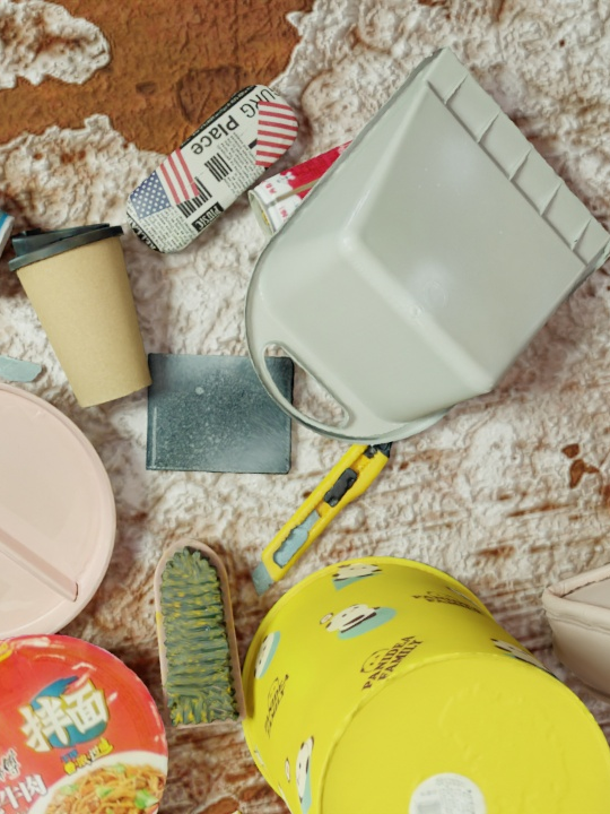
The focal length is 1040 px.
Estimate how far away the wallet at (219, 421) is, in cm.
84.4
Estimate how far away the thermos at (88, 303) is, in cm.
80.7
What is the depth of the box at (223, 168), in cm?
83.8
